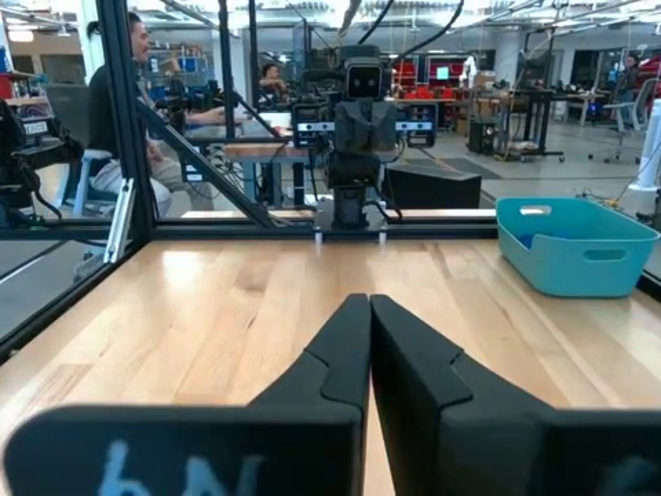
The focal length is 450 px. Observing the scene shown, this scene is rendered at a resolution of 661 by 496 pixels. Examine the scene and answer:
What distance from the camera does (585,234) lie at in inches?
26.46

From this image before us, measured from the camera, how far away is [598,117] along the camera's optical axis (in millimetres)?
5257

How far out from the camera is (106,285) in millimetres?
602

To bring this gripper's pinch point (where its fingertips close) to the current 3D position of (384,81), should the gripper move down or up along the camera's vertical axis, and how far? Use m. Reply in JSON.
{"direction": "up", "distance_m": 0.237}

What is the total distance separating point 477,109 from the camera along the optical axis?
5191 mm

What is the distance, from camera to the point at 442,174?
2.798 metres

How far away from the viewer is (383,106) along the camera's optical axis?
56.6 centimetres

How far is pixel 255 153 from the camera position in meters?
2.023

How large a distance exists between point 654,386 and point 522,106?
524.1cm

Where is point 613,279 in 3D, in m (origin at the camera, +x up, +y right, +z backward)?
(-0.037, 0.339, -0.538)

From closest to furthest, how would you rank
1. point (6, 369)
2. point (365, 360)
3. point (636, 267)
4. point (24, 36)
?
1. point (365, 360)
2. point (6, 369)
3. point (636, 267)
4. point (24, 36)

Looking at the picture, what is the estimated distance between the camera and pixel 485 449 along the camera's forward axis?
0.161 feet

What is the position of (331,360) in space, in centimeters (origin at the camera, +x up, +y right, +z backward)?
(-1.8, 0.0, -7.2)

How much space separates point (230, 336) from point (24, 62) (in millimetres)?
5162

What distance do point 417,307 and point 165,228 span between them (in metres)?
0.487

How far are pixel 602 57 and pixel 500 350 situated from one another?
5.556 m

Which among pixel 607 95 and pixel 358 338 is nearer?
pixel 358 338

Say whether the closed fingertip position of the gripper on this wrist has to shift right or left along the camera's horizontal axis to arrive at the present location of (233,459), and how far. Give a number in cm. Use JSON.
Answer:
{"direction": "left", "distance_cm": 1.6}

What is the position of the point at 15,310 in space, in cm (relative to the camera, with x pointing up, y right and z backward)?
(-34.8, -174.7, -243.2)

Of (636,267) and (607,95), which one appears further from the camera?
(607,95)

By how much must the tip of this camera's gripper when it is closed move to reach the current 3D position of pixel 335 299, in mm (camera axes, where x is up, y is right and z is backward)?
(-46, -3, -448)

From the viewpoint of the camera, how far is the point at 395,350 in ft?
0.267

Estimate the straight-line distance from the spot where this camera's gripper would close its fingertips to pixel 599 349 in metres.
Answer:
0.434

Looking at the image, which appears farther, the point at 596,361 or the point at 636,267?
the point at 636,267

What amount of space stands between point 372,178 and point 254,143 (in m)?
1.489

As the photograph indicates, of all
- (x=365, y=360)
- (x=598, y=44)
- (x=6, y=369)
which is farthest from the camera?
(x=598, y=44)

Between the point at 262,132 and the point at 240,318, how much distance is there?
1851mm
